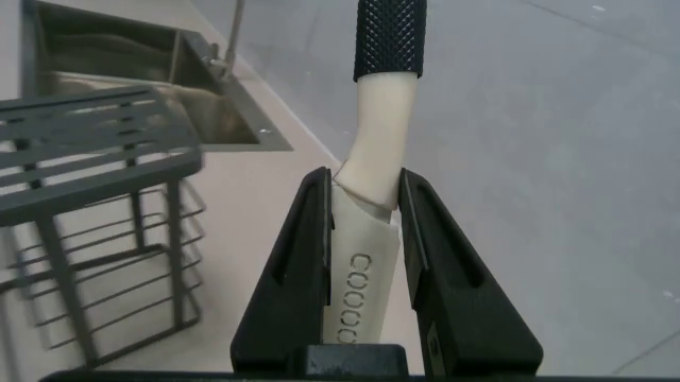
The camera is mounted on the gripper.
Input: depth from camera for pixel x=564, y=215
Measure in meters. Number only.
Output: 0.423
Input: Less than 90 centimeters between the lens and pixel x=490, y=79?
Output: Yes
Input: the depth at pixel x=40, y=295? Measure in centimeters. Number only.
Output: 34.9
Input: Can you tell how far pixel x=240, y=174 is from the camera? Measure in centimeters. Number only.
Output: 66.4
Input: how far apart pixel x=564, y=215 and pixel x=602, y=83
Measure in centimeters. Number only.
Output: 15.8
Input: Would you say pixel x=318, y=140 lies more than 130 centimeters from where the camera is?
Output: No
